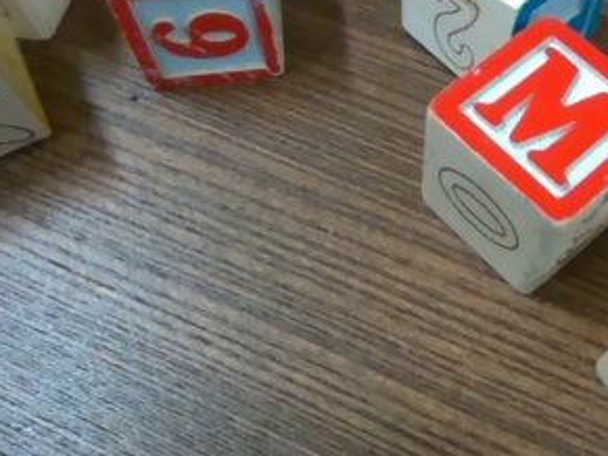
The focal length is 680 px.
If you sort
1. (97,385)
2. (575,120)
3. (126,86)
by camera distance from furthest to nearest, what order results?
(126,86) > (97,385) > (575,120)

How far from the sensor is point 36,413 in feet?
0.415

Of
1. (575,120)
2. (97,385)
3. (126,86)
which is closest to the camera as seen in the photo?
(575,120)

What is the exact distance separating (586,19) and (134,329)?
10.9 cm

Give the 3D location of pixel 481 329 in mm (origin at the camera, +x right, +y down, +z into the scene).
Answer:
(33, 19, 122)

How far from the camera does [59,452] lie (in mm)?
123

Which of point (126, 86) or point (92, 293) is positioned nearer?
point (92, 293)

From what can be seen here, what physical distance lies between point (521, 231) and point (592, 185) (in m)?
0.014

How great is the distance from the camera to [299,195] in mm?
140

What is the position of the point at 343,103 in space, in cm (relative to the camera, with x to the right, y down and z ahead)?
(0.9, -2.7, 14.8)

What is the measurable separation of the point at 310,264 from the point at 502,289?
3.7 centimetres

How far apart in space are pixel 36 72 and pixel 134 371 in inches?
2.91

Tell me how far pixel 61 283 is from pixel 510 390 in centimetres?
8.7

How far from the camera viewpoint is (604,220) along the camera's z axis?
12.0 cm

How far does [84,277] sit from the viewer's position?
0.451 ft

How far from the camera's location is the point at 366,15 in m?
0.158

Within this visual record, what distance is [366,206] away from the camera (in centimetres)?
13.7

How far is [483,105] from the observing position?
0.352ft

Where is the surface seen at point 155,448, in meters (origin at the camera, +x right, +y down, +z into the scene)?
(-0.025, 0.039, 0.121)

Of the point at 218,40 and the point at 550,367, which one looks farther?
the point at 218,40

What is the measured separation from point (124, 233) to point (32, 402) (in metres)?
0.036

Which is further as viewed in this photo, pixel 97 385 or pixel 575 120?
pixel 97 385

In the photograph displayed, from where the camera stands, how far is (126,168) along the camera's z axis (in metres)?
0.147
